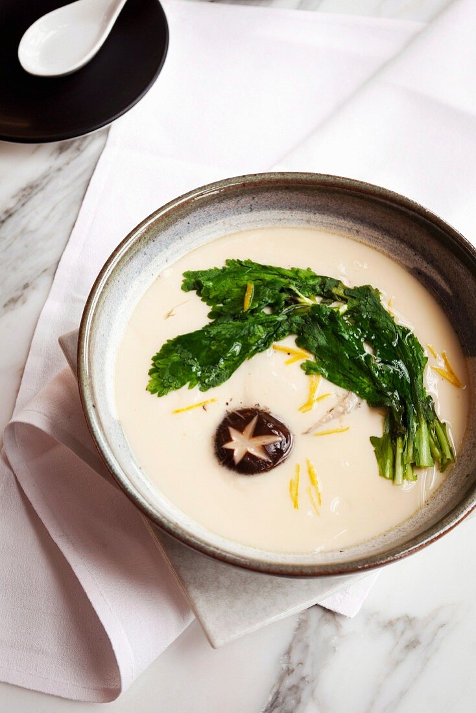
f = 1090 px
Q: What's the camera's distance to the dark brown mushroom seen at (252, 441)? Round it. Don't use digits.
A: fifty-three centimetres
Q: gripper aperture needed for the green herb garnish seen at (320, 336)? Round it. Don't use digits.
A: five centimetres
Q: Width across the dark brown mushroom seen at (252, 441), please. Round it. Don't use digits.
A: four centimetres
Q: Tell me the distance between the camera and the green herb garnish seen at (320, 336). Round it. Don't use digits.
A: fifty-six centimetres
